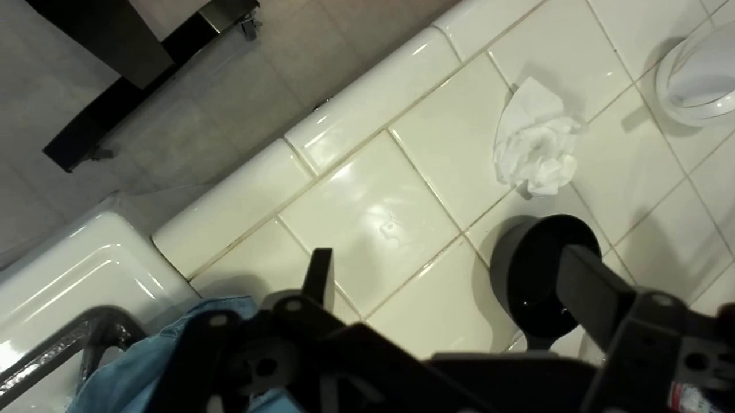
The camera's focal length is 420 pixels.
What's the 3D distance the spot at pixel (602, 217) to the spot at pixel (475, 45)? 20.1 cm.
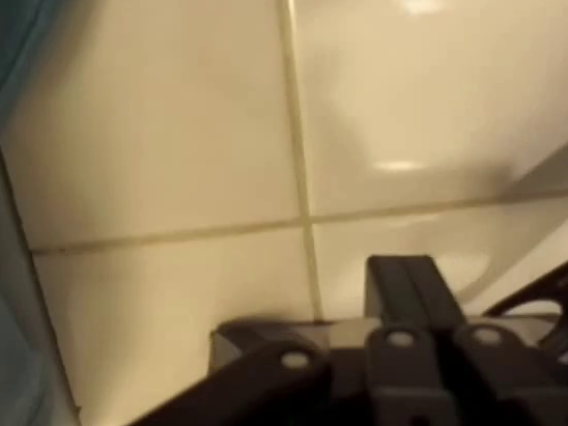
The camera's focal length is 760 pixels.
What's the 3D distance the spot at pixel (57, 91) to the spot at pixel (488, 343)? 13.6 cm.
